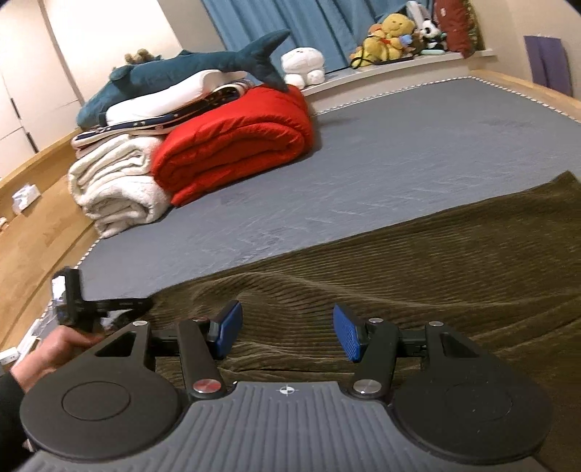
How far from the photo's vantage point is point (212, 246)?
0.624 meters

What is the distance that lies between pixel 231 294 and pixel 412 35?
1.514 meters

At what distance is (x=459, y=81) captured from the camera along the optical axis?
36.46 inches

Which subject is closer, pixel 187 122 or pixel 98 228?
pixel 187 122

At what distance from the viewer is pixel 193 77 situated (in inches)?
31.67

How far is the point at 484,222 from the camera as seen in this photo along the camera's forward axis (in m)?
0.314

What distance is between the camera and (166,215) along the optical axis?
39.98 inches

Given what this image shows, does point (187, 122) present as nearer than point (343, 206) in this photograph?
No

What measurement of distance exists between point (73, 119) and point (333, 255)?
1826 millimetres

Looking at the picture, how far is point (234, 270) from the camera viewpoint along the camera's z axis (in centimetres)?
46.6

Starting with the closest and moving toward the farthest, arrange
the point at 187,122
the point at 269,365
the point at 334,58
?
the point at 269,365
the point at 187,122
the point at 334,58

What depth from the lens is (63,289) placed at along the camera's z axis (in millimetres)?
298

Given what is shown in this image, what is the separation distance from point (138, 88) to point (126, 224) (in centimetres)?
63.8

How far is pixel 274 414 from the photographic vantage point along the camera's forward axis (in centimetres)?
4.9

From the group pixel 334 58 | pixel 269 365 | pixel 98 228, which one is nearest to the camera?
pixel 269 365

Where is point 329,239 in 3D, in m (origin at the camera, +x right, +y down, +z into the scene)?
(0.068, -0.010, 0.456)

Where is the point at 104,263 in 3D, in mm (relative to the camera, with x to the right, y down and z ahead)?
(-757, 74, 938)

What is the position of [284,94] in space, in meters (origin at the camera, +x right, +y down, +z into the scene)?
(-0.016, -0.538, 0.868)

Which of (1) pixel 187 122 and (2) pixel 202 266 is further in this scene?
(1) pixel 187 122

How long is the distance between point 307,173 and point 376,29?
4.158 ft

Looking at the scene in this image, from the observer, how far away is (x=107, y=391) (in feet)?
0.154

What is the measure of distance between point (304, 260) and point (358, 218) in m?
0.133
